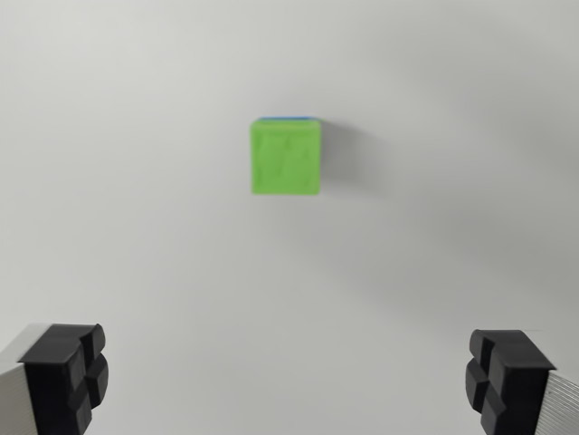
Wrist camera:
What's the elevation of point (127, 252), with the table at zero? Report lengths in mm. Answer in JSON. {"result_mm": 0}
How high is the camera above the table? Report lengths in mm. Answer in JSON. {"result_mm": 458}
